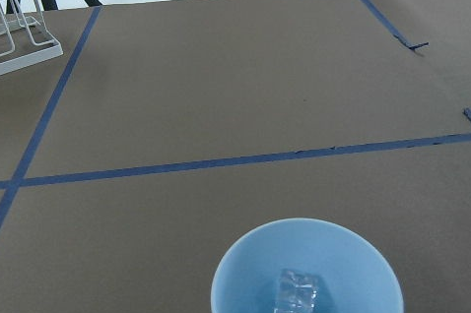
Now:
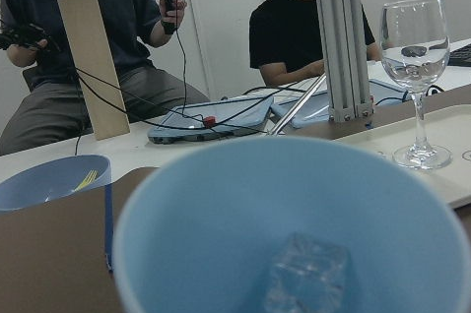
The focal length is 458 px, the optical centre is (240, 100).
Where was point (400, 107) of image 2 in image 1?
out of view
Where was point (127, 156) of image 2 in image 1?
out of view
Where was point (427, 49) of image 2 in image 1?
out of view
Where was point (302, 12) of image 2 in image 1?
out of view
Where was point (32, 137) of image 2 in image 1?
out of view
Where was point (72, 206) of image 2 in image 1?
out of view
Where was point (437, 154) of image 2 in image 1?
out of view
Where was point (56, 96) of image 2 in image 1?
out of view
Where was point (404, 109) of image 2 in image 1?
out of view
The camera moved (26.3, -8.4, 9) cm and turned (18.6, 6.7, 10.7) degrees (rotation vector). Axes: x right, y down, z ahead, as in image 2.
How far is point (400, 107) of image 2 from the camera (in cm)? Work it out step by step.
In image 1: out of view, so can't triangulate
Depth ≈ 76.4 cm
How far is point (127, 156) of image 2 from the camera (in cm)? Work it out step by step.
In image 1: out of view, so can't triangulate
Depth ≈ 105.8 cm
